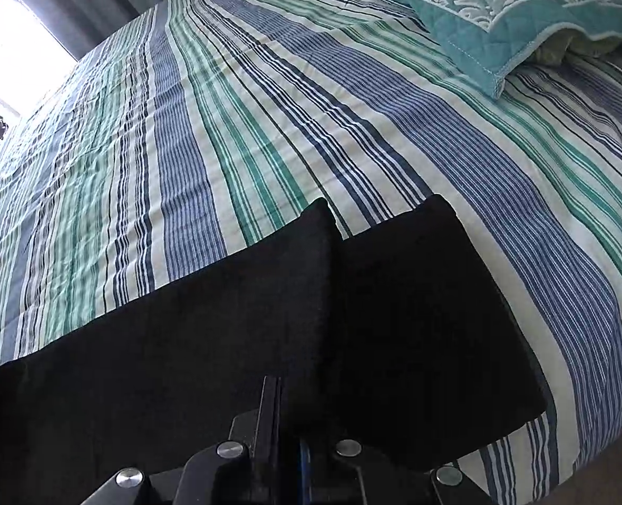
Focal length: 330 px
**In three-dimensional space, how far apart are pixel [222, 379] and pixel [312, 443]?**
9.2 cm

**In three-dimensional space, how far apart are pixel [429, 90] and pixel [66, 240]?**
44.8 cm

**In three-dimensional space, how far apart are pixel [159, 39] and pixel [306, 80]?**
64.0 cm

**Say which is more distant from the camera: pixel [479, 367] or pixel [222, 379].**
Pixel [222, 379]

